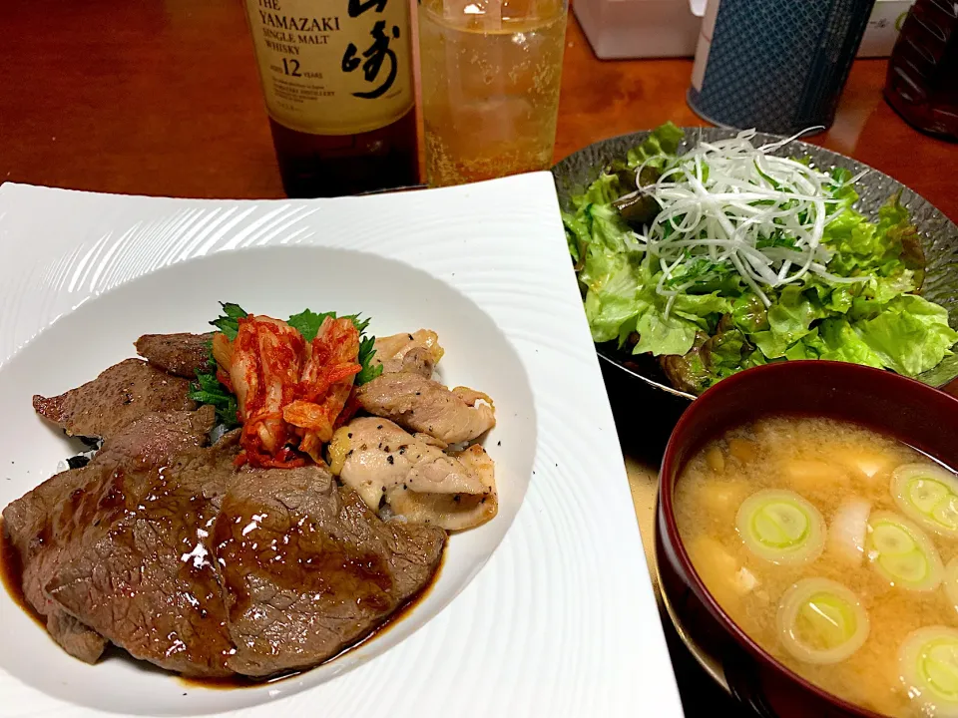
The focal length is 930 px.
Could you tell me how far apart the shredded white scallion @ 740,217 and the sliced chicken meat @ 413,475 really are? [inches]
7.9 in

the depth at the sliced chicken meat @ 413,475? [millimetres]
325 mm

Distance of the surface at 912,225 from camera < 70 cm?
yes

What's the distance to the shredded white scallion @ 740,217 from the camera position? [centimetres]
42.1 cm

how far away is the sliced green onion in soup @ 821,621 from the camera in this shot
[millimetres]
254 mm

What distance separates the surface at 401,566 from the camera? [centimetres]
30.5 cm

